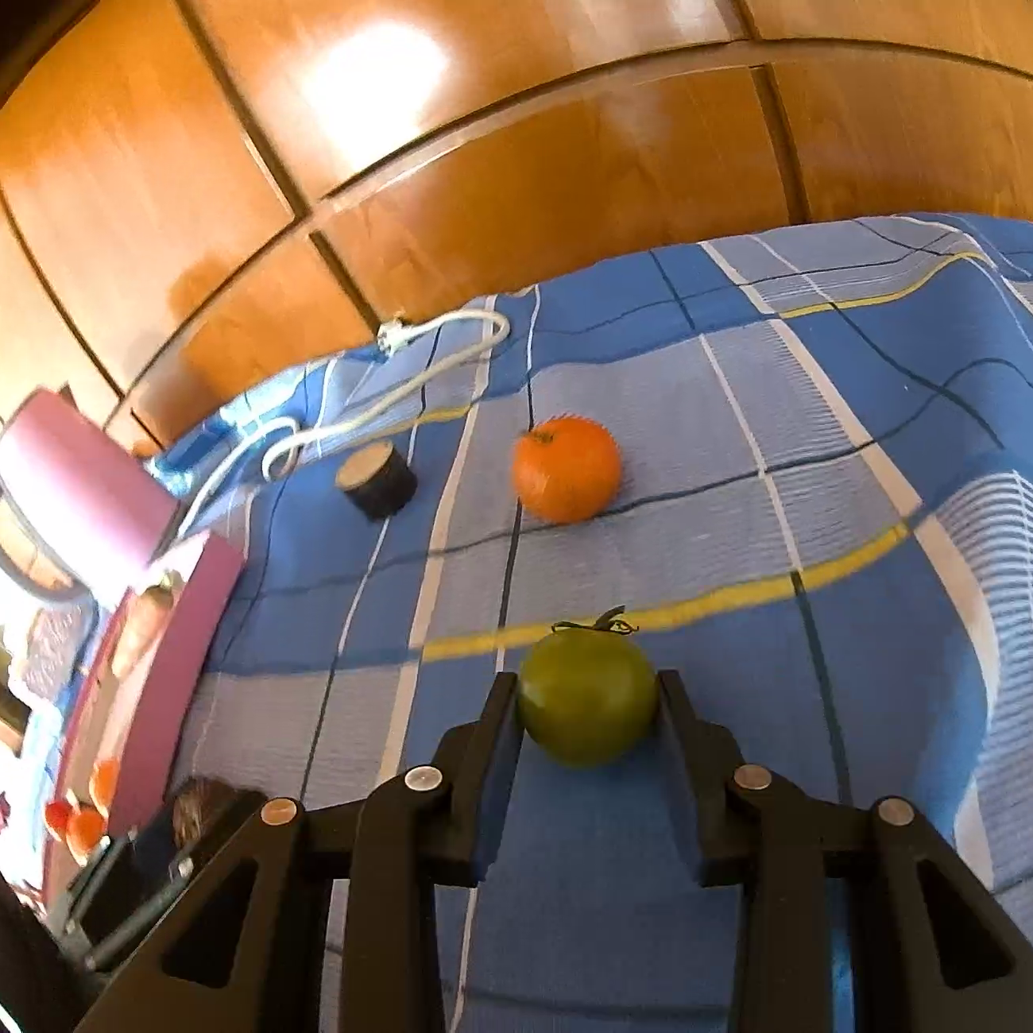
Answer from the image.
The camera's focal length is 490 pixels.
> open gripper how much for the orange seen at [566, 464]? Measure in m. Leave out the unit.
0.038
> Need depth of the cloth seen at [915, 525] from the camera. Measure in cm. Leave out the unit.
11.9
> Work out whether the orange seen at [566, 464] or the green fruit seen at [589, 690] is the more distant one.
orange
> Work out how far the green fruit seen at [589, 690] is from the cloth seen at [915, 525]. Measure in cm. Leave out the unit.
10.4
